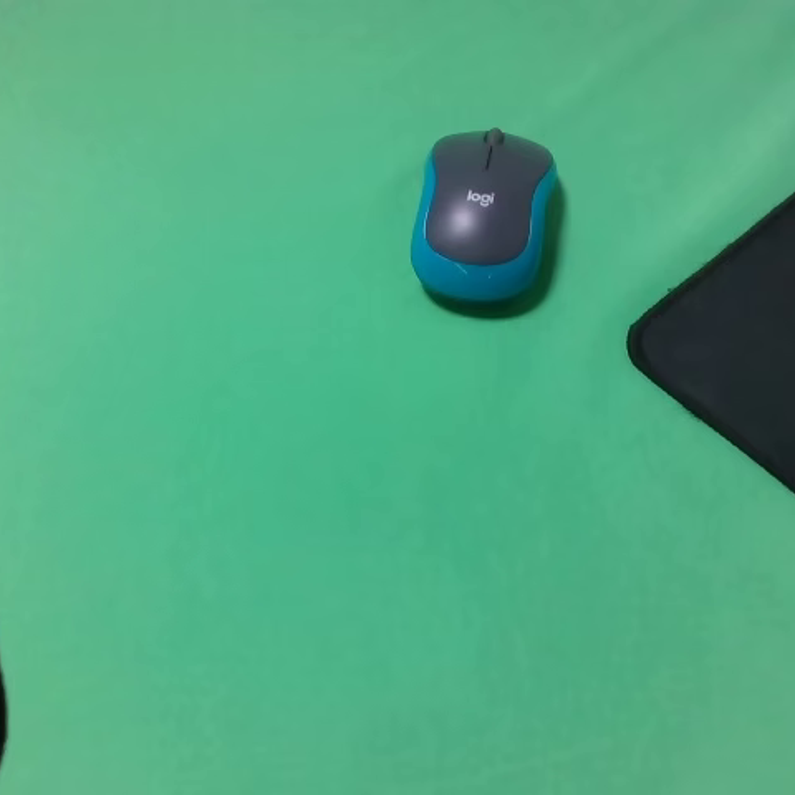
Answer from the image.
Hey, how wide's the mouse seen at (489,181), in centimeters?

5.3 cm

